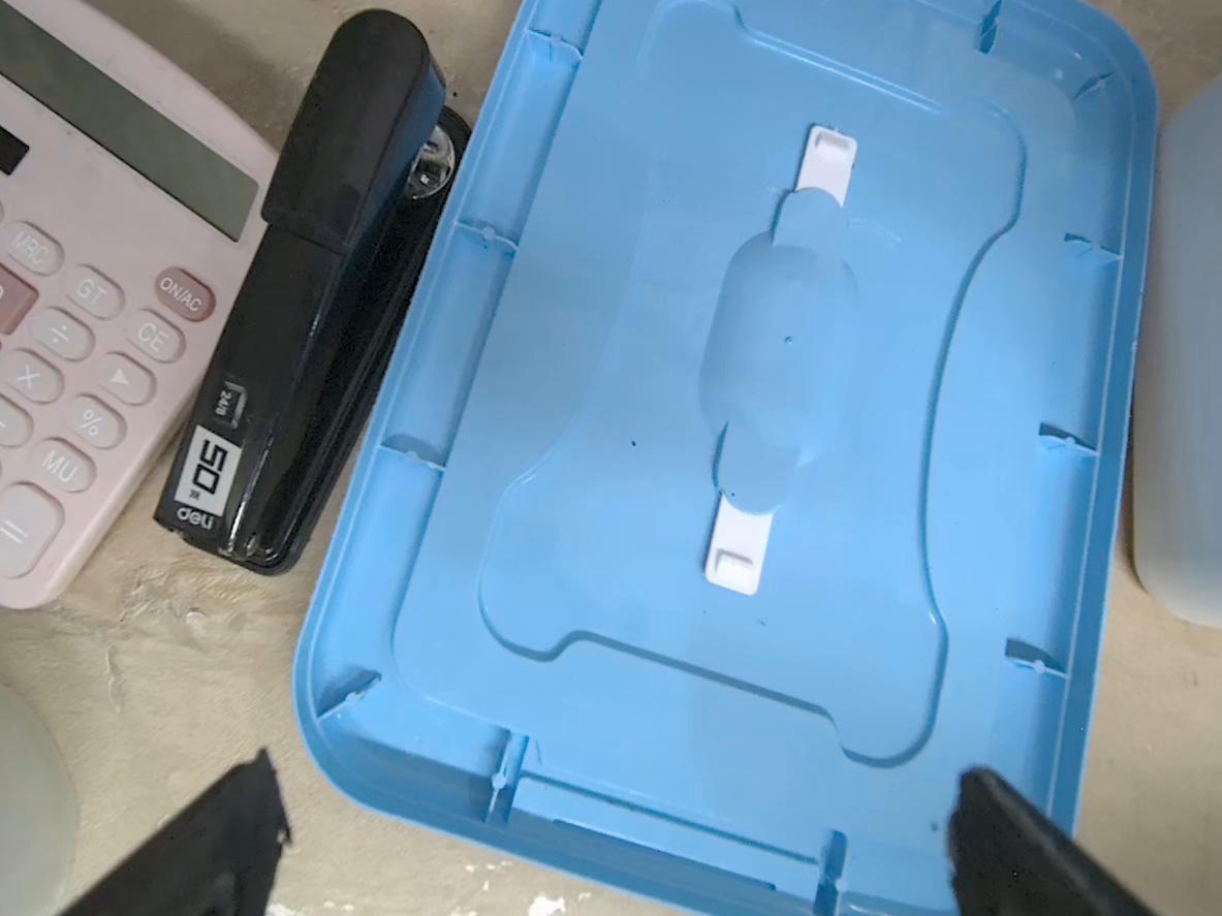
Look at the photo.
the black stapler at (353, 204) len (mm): 144
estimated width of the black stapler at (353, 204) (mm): 50
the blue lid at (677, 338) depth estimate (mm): 243
